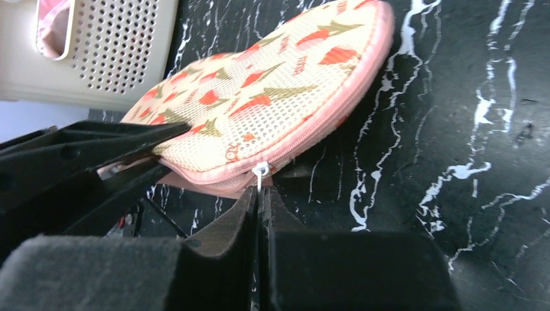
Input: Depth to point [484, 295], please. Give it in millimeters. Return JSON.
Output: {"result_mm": 168}
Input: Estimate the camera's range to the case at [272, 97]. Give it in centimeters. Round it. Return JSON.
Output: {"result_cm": 17}
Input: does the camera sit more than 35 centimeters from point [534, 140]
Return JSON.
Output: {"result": false}
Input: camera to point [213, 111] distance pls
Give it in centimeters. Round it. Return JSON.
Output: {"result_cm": 20}
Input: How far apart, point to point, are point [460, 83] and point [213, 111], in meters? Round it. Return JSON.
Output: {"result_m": 0.17}
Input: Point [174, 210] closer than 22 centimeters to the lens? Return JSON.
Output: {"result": false}
